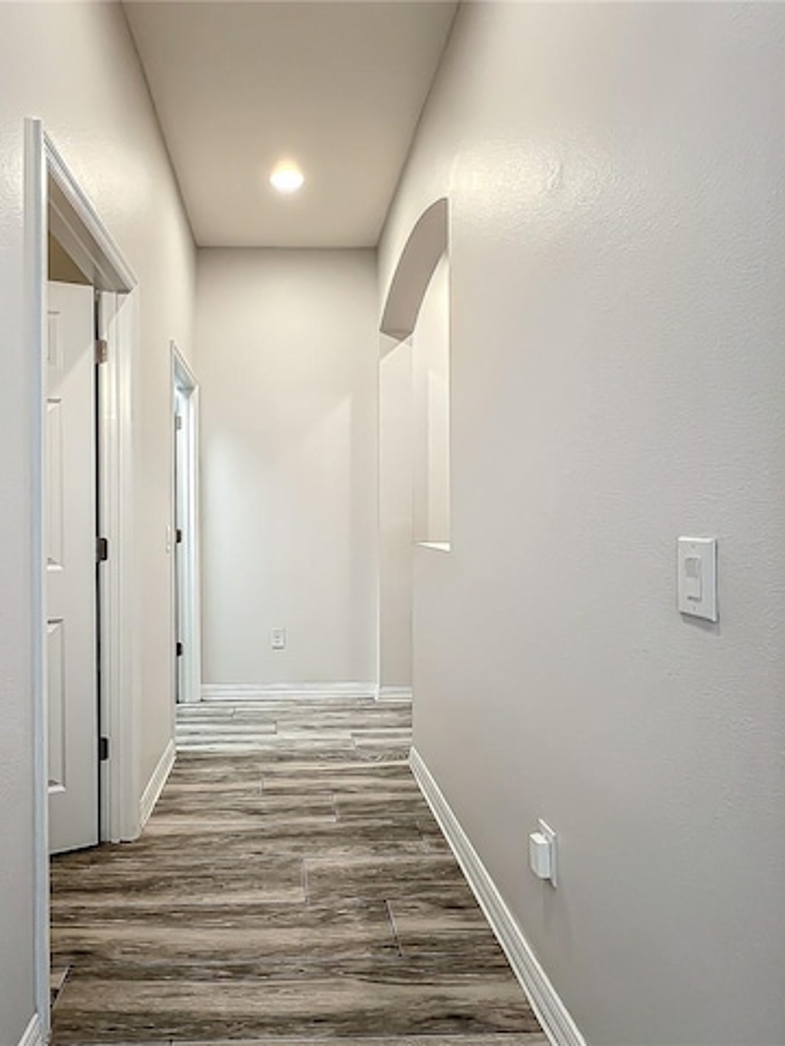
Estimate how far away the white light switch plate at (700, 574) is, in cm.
112.9
